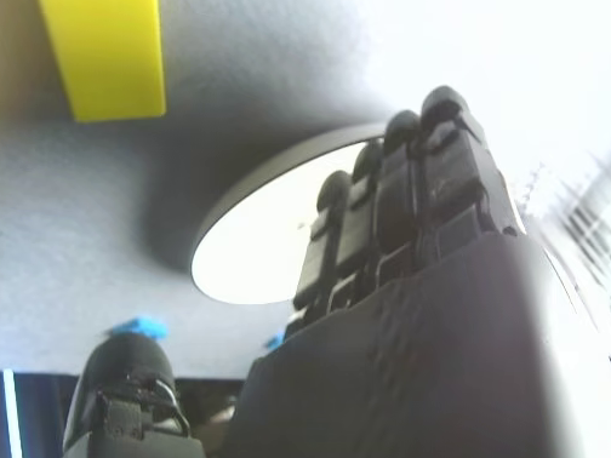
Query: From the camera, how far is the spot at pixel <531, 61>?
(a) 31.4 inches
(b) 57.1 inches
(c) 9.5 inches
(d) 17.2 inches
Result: c
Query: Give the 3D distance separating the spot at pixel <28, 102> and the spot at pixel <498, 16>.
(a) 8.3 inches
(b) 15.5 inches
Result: a
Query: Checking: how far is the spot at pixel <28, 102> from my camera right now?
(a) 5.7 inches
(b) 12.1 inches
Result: a
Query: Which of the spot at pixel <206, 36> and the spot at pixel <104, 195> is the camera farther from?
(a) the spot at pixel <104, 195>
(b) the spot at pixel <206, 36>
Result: a
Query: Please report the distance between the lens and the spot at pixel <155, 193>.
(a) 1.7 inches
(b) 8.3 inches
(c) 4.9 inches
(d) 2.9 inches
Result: b
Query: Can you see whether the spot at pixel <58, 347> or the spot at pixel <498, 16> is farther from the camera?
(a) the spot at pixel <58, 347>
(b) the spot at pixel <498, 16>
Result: a
